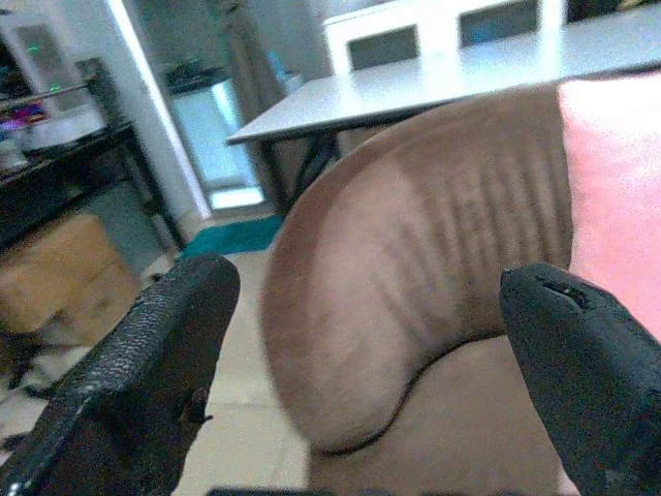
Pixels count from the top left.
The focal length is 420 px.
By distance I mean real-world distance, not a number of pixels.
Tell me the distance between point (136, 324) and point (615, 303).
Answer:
7.9 centimeters.
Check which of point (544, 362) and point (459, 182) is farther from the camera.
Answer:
Point (459, 182).
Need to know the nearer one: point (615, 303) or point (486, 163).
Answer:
Point (615, 303).
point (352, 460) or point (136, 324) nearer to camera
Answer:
Point (136, 324).
